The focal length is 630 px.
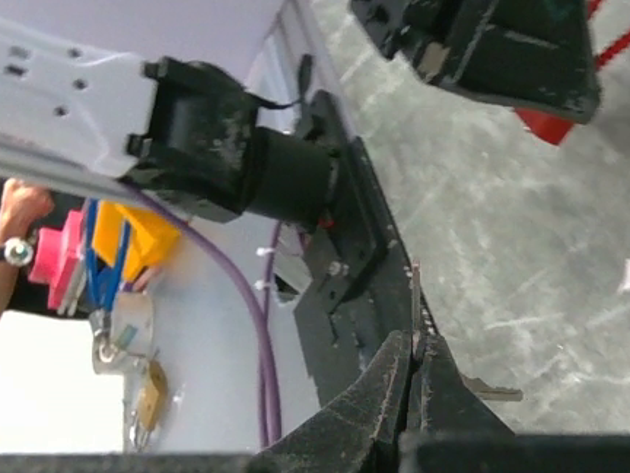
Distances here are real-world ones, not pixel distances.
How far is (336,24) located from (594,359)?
41.7 centimetres

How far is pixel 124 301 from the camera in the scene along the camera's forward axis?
87.3 centimetres

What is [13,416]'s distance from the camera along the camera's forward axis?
2784 mm

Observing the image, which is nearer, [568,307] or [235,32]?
[568,307]

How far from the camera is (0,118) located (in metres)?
0.385

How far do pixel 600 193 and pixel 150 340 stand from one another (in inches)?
27.15

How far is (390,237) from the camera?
1.343 ft

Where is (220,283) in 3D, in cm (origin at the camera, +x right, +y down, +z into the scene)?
(-9.2, 4.9, 67.5)

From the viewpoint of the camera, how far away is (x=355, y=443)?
0.082m

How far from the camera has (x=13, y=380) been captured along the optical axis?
2917 mm

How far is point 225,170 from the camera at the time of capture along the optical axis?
421 mm

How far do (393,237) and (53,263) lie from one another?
1166mm

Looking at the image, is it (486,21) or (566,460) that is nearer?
(566,460)

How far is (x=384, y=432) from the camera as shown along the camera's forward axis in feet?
0.278

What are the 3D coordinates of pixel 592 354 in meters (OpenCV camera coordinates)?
(0.116, 0.049, 0.248)

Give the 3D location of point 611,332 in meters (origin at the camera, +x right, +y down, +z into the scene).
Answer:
(0.122, 0.039, 0.243)

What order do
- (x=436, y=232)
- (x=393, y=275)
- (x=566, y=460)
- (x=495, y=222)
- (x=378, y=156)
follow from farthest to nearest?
1. (x=378, y=156)
2. (x=393, y=275)
3. (x=436, y=232)
4. (x=495, y=222)
5. (x=566, y=460)

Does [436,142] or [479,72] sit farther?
[436,142]

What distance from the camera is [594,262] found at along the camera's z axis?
25.9cm

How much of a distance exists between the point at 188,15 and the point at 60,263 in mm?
854

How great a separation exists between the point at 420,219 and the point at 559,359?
0.146m

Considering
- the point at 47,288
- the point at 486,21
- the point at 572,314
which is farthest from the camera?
the point at 47,288

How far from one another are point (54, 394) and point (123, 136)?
2787 millimetres
